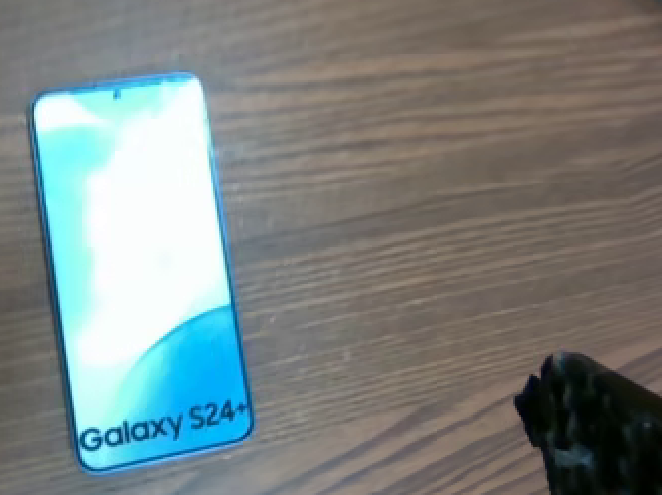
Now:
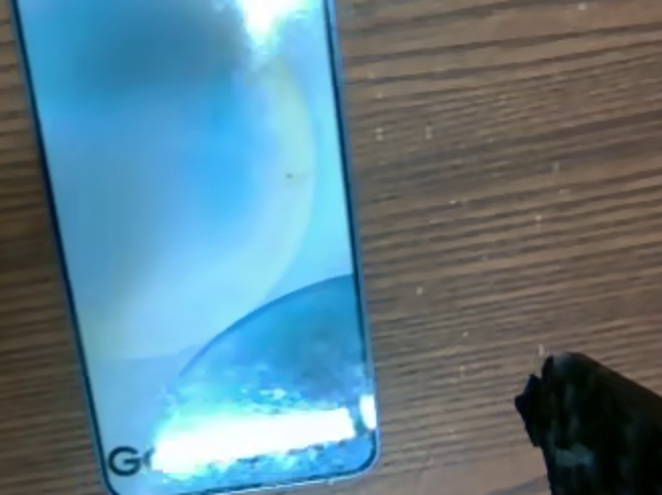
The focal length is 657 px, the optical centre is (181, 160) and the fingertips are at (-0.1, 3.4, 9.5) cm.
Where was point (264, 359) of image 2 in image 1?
[179, 364]
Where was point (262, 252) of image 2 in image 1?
[177, 292]
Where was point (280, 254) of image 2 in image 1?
[187, 292]
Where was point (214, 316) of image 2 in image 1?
[147, 334]
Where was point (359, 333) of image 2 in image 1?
[237, 345]
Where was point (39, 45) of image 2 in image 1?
[50, 169]
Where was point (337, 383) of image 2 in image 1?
[225, 381]
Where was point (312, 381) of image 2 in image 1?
[210, 380]
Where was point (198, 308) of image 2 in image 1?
[138, 330]
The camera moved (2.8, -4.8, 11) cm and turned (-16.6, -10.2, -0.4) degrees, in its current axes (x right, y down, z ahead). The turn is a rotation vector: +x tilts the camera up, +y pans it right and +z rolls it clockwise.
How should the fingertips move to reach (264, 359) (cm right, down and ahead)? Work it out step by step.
In image 1: (179, 364)
Lens distortion: small
Corrected for the turn = (179, 364) rotated by (16.6, 10.2, 0.4) degrees = (295, 169)
Disparity in y = 169 - 359 = -190 px
Pixels from centre = 169 - 160 = 9 px
Depth = (focal length * move down - pixels from centre * move ahead) / disparity = (657 * (-4.8) - 9 * 11) / (-190) = (-3153.6 - 99) / (-190) = -3252.6 / (-190) = 17.1 cm
Right of the camera = (x - centre x) * depth / focal length = (264 - 181) * 17.1 / 657 = 2.2 cm
Down from the camera = (y - centre y) * depth / focal length = (359 - 160) * 17.1 / 657 = 5.2 cm
From the fingertips = (right, down, depth) - fingertips = (2.2, 5.2, 17.1) - (-0.1, 3.4, 9.5) = (2.3, 1.8, 7.6) cm
Between the fingers? no
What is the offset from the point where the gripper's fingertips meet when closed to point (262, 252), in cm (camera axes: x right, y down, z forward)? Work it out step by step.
In image 1: (177, 292)
Lens distortion: small
Corrected for the turn = (177, 292) rotated by (16.6, 10.2, 0.4) degrees = (295, 100)
Disparity in y = 100 - 252 = -152 px
Pixels from centre = 100 - 160 = -60 px
Depth = (focal length * move down - pixels from centre * move ahead) / disparity = (657 * (-4.8) - (-60) * 11) / (-152) = (-3153.6 - (-660)) / (-152) = -2493.6 / (-152) = 16.4 cm
Right of the camera = (x - centre x) * depth / focal length = (262 - 181) * 16.4 / 657 = 2.0 cm
Down from the camera = (y - centre y) * depth / focal length = (252 - 160) * 16.4 / 657 = 2.3 cm
From the fingertips = (right, down, depth) - fingertips = (2.0, 2.3, 16.4) - (-0.1, 3.4, 9.5) = (2.1, -1.1, 6.9) cm
Between the fingers? no
